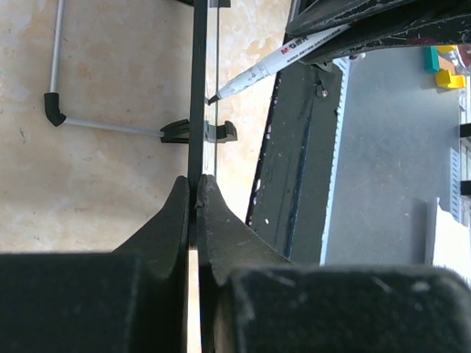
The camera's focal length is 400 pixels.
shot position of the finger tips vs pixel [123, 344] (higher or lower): higher
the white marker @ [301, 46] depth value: 8 inches
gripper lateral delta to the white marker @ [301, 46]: 2 inches right
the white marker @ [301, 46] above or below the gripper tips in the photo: above
